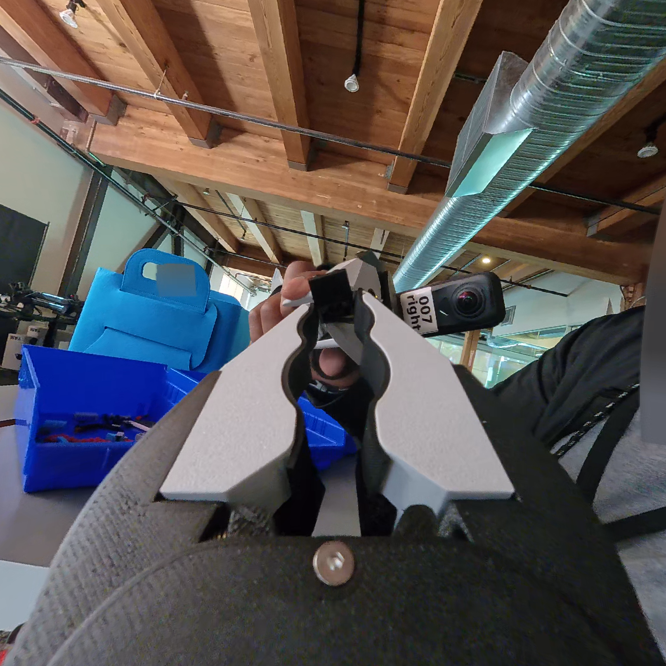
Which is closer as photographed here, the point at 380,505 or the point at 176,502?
the point at 176,502

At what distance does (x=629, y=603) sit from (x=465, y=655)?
0.028 m

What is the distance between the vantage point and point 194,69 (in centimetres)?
333.7

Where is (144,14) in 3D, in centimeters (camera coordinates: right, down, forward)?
(-149.9, -253.4, 269.4)

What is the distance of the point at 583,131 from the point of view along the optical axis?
1.766 m

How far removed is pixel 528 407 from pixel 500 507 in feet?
1.318

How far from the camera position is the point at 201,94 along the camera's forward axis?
12.049 ft

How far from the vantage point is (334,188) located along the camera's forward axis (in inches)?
161.12

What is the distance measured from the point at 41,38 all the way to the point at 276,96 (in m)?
2.294

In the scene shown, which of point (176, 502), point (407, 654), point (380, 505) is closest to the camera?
point (407, 654)

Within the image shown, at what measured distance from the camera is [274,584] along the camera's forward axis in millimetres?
47

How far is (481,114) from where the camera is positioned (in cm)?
195.5

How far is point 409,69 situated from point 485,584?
137.86 inches

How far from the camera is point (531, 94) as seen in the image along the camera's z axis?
166.8 centimetres

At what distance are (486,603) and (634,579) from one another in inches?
11.05

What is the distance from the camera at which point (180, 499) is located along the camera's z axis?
0.063 meters

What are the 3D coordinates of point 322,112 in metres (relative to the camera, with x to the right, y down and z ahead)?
(-0.103, -2.252, 3.434)

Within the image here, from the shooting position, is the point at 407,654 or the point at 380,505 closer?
the point at 407,654

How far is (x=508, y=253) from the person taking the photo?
4053 mm

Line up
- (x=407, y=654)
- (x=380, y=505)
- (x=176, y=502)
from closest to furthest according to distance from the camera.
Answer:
(x=407, y=654) < (x=176, y=502) < (x=380, y=505)

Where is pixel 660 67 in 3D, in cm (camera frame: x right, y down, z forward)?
(187.6, -151.7, 193.0)

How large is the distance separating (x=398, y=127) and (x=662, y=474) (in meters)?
3.839
